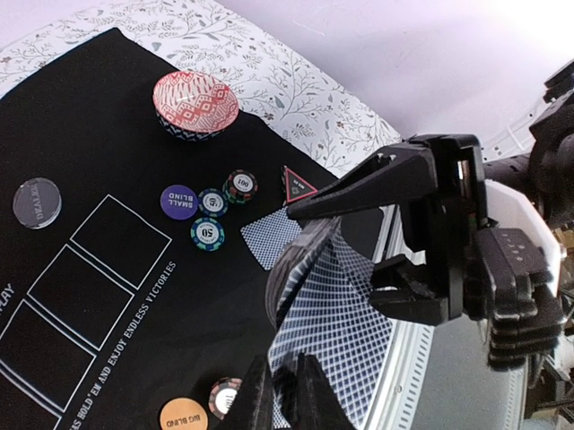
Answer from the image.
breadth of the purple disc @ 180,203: 4.5 cm
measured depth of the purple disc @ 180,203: 35.2 cm
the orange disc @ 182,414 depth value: 24.4 cm
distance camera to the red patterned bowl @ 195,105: 41.9 cm
